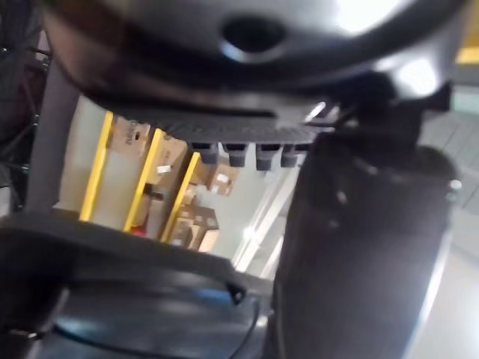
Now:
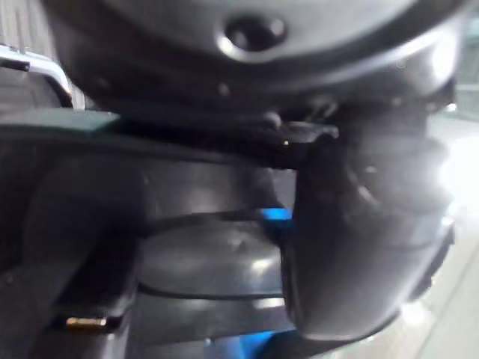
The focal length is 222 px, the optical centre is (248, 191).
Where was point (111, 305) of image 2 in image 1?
on the gripper
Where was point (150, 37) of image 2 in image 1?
on the gripper
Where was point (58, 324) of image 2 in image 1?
on the gripper
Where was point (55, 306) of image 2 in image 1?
on the gripper
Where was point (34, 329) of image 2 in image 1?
out of view
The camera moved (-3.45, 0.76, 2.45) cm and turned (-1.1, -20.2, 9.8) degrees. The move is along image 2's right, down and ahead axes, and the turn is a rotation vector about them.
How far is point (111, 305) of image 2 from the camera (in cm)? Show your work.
In image 1: it moves with the camera, so can't triangulate
Depth by eye ~ 7.2 cm
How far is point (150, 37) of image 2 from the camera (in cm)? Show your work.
In image 1: it moves with the camera, so can't triangulate
Depth by eye ~ 4.3 cm
